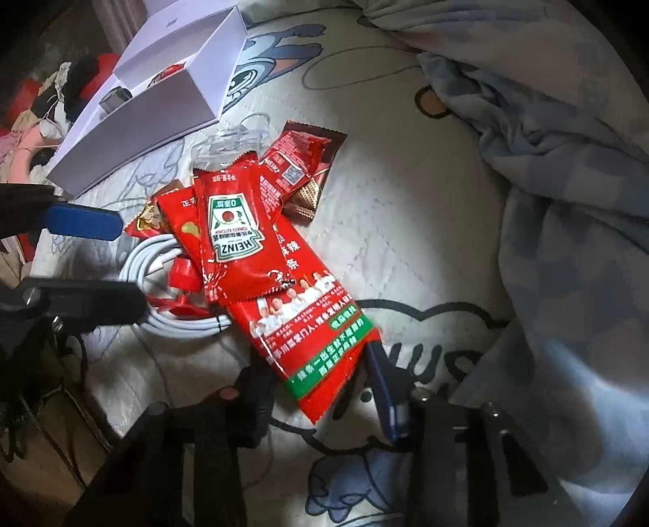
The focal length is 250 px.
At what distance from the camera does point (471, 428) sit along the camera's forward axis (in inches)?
2.22

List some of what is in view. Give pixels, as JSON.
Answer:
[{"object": "rumpled blue checked blanket", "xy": [568, 202]}, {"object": "long red snack packet", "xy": [312, 336]}, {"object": "Heinz ketchup sachet", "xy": [229, 239]}]

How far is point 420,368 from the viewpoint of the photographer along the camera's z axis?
0.344 feet

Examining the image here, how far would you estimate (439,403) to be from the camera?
2.71 inches

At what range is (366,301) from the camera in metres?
0.114

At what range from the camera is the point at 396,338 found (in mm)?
110

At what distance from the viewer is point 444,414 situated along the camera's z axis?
0.064 metres

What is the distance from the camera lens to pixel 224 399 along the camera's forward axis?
0.234ft
